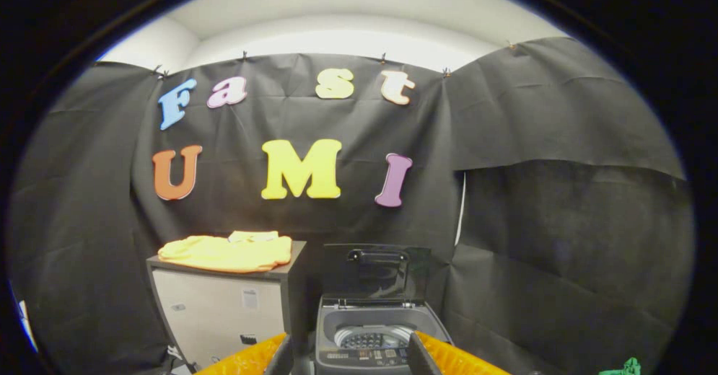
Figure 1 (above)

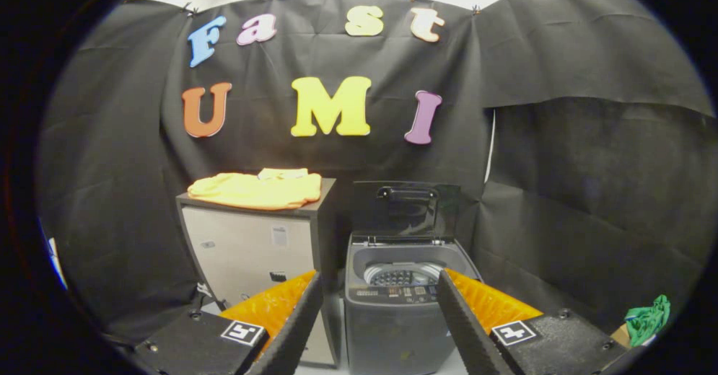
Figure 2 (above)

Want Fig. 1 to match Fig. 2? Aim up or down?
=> down
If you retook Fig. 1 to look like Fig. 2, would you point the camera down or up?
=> down
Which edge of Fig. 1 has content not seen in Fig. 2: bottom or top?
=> top
